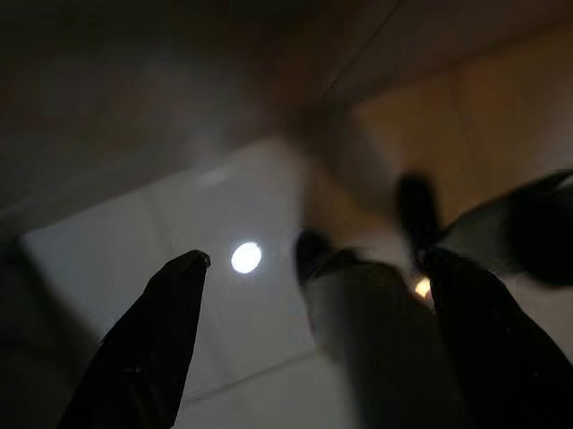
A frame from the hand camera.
The spot at pixel (238, 249) — depth (cm)? Just the number.
64.0

What's the depth of the spot at pixel (181, 305) in this frame (cm)? Just the number.
8.8

Along the viewing direction, how far away is the spot at pixel (141, 409) (cm)? Just the number.
6.6

Let me know the depth of the spot at pixel (293, 365). In cm, please. Just the number.
66.4

